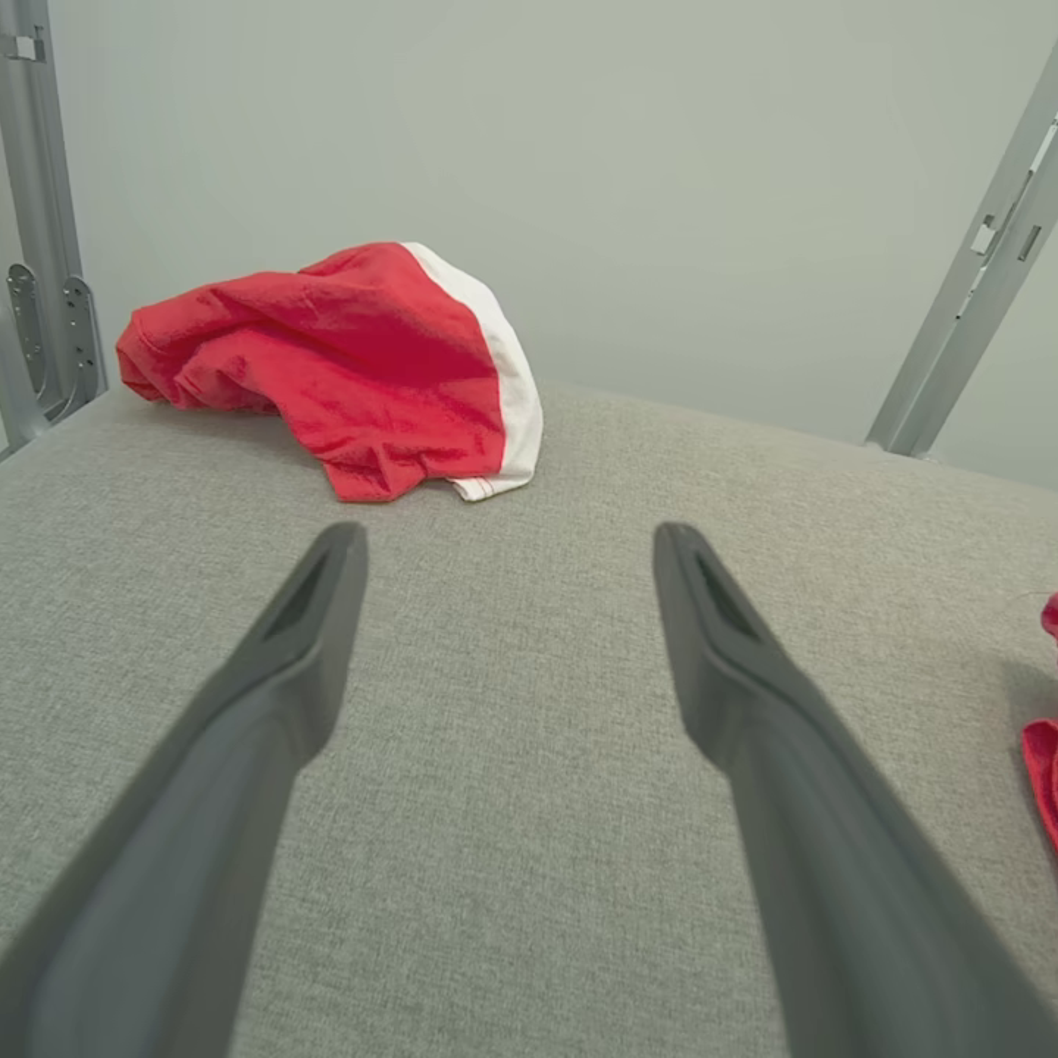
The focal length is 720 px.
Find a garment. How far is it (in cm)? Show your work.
Location: (360, 347)
Edge pixels: (121, 372), (529, 372)
Span in the image = 529 - 121 = 408 px
Real span ≈ 22.3 cm
Depth = focal length · real span / span in the image = 720 · 22.3 / 408 = 39.4 cm
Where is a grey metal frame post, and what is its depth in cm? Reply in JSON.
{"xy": [929, 387], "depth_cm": 79.2}
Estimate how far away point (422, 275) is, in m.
0.38
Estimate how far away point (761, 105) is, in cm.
67.1
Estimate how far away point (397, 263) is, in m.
0.38
